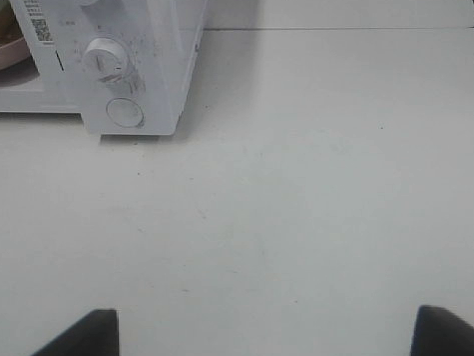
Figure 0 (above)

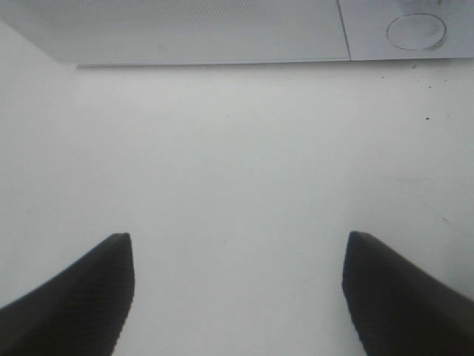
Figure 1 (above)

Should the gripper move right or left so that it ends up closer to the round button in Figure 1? right
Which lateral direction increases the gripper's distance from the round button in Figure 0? right
